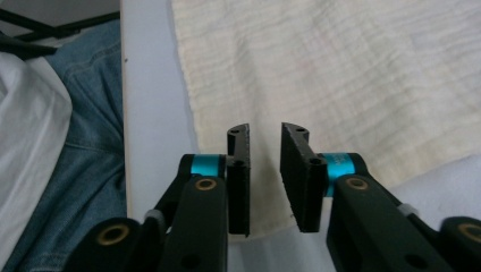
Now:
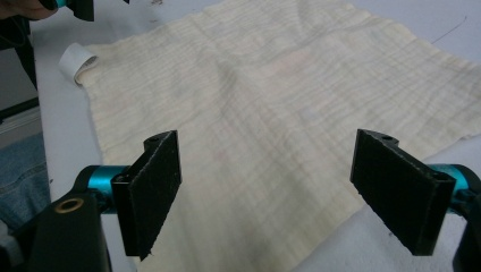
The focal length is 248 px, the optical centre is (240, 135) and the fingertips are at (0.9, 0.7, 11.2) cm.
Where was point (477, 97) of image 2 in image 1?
out of view
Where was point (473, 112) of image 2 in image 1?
out of view
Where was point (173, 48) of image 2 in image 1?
out of view
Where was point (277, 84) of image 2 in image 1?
[389, 2]
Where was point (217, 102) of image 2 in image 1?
[310, 11]
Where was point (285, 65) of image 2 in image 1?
out of view
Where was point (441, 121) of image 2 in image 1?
out of view
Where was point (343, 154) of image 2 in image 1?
[463, 92]
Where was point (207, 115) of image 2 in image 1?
[296, 22]
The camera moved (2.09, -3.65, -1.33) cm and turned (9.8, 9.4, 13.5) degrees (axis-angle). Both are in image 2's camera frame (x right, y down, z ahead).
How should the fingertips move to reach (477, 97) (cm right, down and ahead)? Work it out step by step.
Same point in image 1: out of view, so can't triangulate
Estimated depth ≈ 17.9 cm
Right of the camera ≈ 17.3 cm
Down from the camera ≈ -2.8 cm
Offset = (right, down, depth) - fingertips = (17.3, -2.8, 17.9) - (0.9, 0.7, 11.2) = (16.4, -3.5, 6.7) cm
If I closed now, would that point be between the fingertips? no
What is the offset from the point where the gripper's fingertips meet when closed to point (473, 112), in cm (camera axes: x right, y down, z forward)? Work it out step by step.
Same point in image 1: out of view, so can't triangulate
Estimated depth ≈ 17.1 cm
Right of the camera ≈ 16.3 cm
Down from the camera ≈ -1.6 cm
Offset = (right, down, depth) - fingertips = (16.3, -1.6, 17.1) - (0.9, 0.7, 11.2) = (15.4, -2.3, 5.9) cm
If I closed now, would that point be between the fingertips? no
